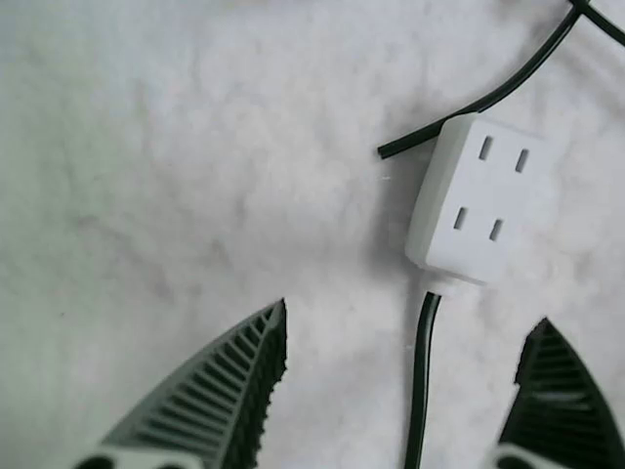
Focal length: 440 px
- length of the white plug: 4.9 centimeters
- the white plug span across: 3.3 centimeters
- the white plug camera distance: 13.6 centimeters
